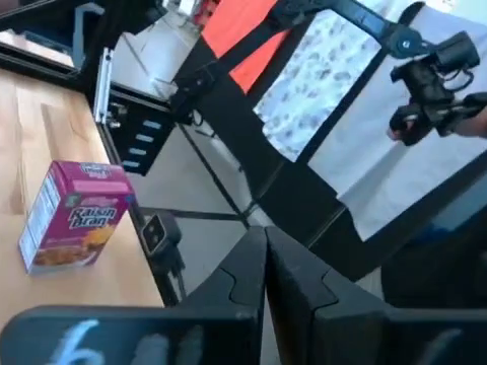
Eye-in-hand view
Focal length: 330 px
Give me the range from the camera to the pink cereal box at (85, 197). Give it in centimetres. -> It's about 30.3cm away.
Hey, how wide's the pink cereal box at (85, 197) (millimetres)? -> I'd say 80mm.
